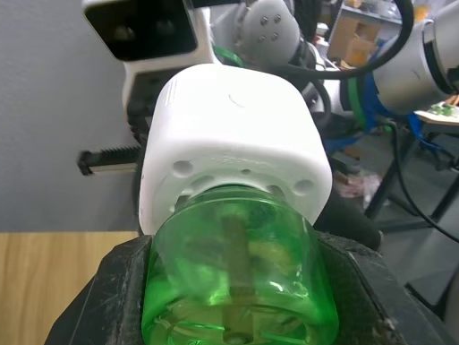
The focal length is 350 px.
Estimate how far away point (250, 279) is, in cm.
7.1
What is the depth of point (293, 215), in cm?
8.5
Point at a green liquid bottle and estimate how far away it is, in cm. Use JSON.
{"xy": [239, 302], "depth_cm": 6.9}
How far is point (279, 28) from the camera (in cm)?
26.7
